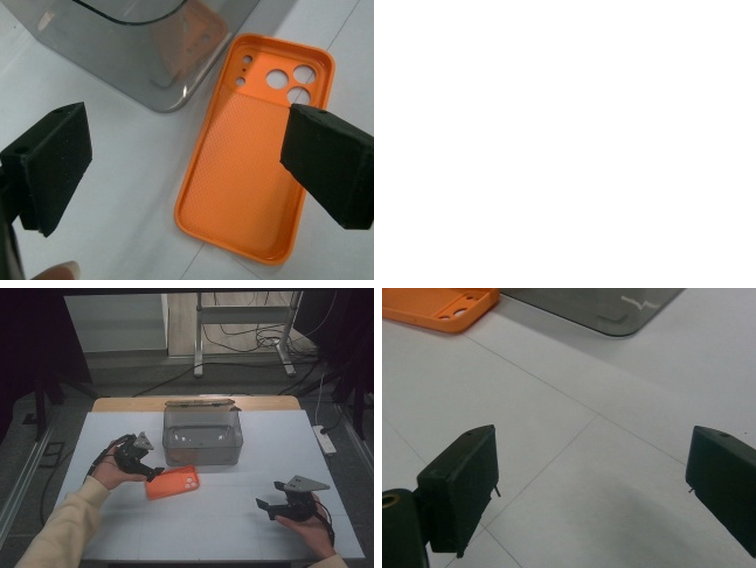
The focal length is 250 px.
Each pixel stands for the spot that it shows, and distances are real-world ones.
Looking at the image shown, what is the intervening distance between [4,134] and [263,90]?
20.7 centimetres

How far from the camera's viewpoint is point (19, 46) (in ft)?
0.720

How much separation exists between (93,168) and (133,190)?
0.114ft

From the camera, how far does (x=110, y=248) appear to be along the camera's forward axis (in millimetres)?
166

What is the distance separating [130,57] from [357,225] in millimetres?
114

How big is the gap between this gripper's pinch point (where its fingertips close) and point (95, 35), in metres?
0.066

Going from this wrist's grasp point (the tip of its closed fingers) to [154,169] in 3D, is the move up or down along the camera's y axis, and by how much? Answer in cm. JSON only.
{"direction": "down", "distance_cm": 2.6}

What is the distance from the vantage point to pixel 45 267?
0.164 meters

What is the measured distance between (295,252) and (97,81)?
0.621 ft

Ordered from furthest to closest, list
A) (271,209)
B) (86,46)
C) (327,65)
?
(327,65)
(271,209)
(86,46)

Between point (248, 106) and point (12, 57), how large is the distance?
20.9 cm

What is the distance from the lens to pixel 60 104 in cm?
20.0

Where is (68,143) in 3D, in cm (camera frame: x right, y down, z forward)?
(-4.1, 0.1, 8.4)

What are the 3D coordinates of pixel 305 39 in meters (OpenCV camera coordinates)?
(0.094, -0.080, 0.207)

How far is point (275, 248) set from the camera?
16.2 centimetres

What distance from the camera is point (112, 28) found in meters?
0.104

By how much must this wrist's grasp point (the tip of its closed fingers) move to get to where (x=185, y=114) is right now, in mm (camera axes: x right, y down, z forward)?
(1, -14, 84)

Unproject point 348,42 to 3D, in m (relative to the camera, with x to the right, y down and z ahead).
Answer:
(0.126, -0.076, 0.205)

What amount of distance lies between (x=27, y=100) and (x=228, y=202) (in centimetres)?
18.0

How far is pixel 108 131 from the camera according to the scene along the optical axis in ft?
0.628

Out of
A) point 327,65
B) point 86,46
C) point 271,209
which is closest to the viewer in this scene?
point 86,46

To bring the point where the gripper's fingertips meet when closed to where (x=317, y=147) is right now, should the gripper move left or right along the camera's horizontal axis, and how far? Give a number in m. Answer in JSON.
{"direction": "right", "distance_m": 0.046}

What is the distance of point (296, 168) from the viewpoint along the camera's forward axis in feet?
0.325

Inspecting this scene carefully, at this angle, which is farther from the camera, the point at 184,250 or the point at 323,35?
the point at 323,35

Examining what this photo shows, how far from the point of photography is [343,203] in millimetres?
78

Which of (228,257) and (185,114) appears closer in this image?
(228,257)

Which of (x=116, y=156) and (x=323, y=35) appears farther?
(x=323, y=35)
